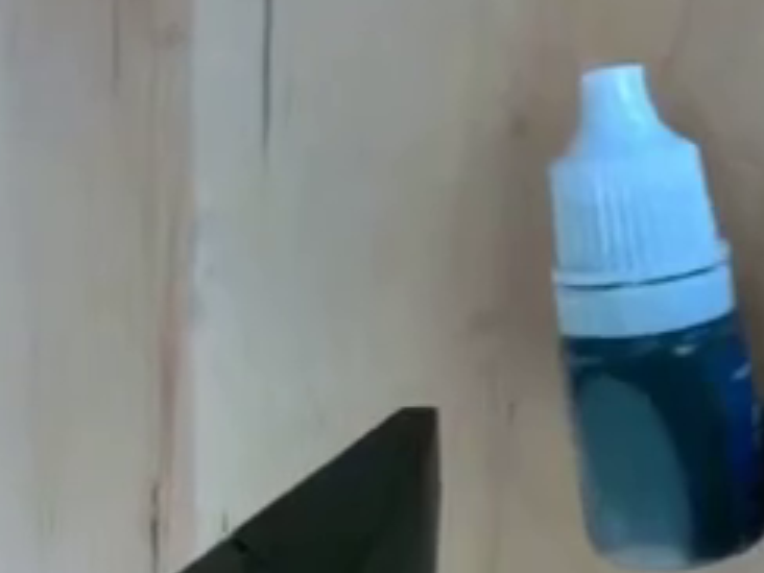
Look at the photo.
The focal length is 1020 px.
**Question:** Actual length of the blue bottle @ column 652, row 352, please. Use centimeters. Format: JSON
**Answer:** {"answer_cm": 4.8}

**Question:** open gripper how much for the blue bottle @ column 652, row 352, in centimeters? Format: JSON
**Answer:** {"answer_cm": 1.6}

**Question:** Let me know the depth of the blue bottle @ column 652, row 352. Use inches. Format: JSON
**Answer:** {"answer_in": 3.6}

